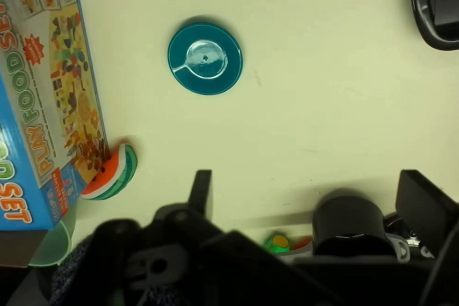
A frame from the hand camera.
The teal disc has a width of 9.8 cm.
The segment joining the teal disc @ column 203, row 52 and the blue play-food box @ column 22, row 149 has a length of 23.7 cm.
